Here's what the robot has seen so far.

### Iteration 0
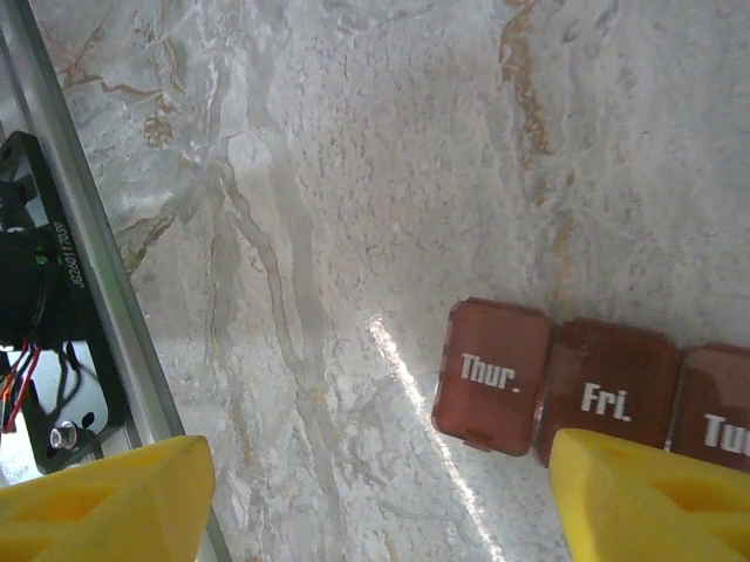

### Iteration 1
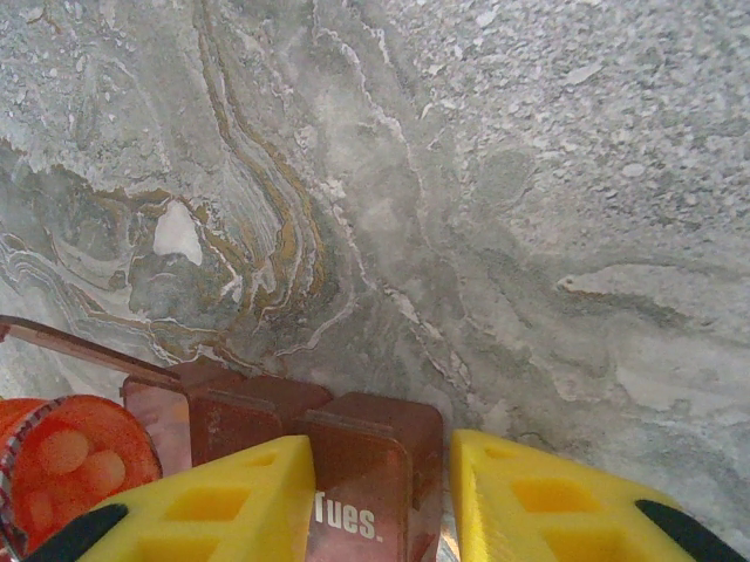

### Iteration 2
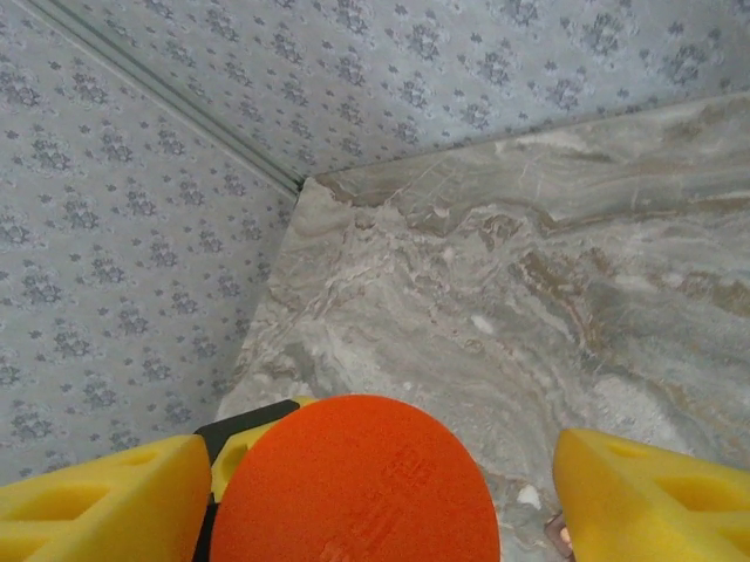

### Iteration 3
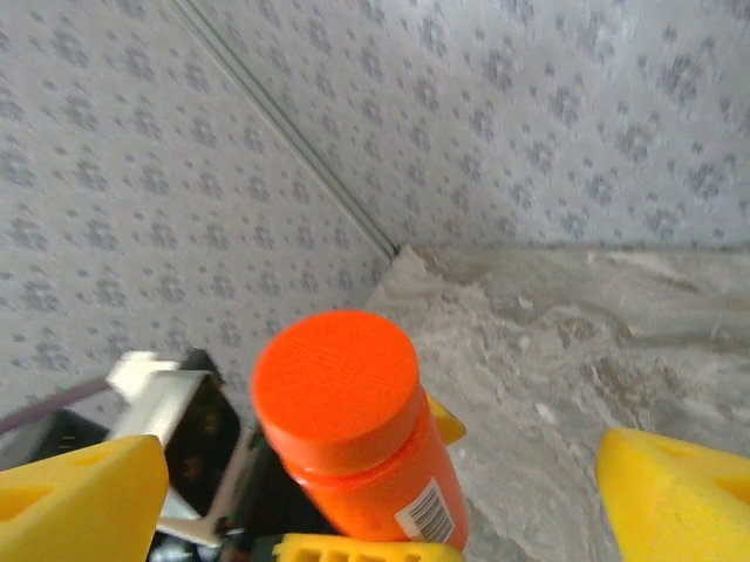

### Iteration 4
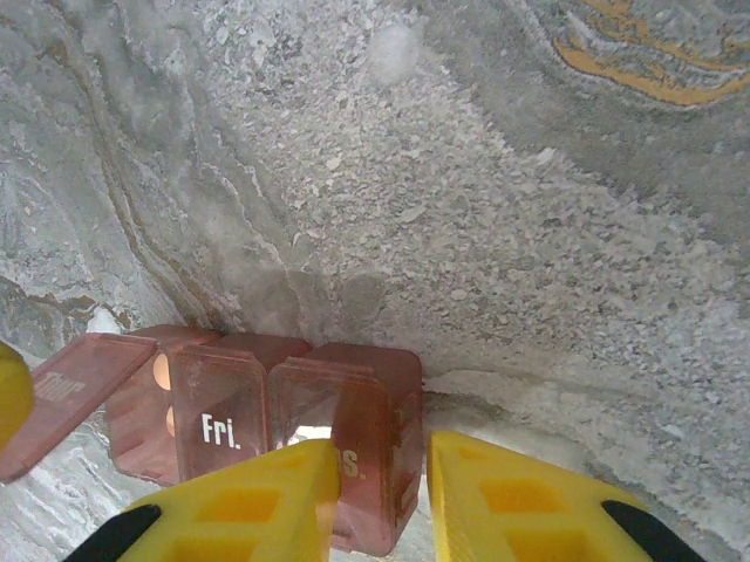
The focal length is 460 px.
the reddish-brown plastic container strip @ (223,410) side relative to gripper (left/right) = Left.
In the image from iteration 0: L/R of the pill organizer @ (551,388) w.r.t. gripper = Right.
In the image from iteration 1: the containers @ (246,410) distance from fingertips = 3 centimeters.
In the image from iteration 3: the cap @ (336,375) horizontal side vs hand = Left.
